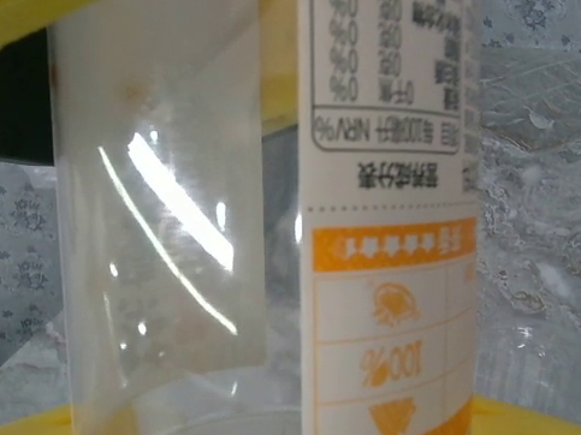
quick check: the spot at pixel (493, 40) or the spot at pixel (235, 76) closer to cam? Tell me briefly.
The spot at pixel (235, 76) is the nearer one.
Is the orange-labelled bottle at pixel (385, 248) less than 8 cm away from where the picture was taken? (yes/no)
yes
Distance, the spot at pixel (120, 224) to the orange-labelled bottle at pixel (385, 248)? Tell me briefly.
Roughly 3.3 cm.
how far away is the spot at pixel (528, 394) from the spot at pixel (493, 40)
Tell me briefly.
~44.5 cm
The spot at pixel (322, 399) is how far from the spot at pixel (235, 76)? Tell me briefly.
Just about 3.8 cm.
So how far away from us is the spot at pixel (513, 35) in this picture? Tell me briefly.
Somewhere near 56.3 cm.
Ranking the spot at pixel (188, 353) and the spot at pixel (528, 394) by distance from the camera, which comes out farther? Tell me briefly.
The spot at pixel (528, 394) is the more distant one.
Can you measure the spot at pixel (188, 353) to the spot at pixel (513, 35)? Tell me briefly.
They're about 61.6 cm apart.
